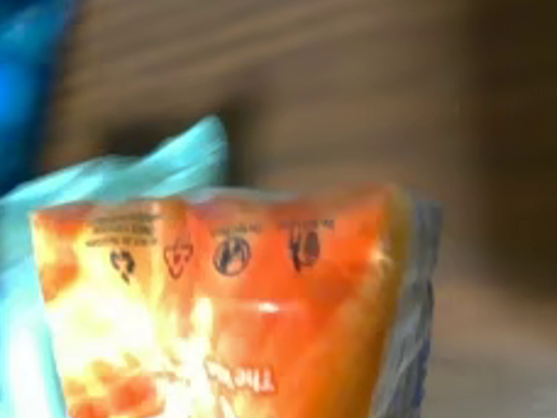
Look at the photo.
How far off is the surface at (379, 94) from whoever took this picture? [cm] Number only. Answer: 17.0
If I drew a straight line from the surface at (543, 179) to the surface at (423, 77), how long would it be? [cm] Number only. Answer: 3.3
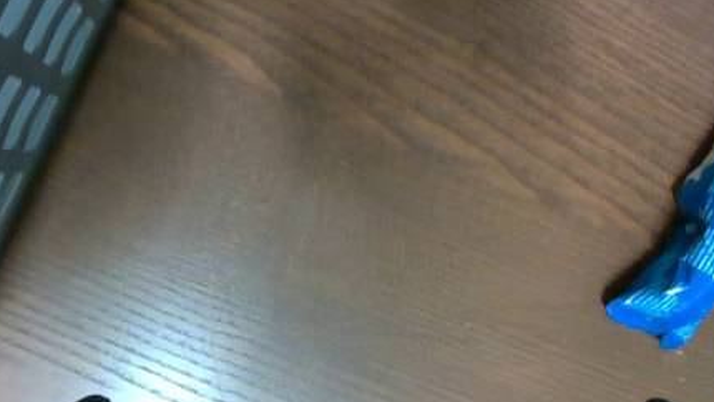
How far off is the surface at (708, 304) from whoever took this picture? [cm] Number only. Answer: 29.8
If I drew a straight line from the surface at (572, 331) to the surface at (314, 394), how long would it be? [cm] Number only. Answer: 16.0
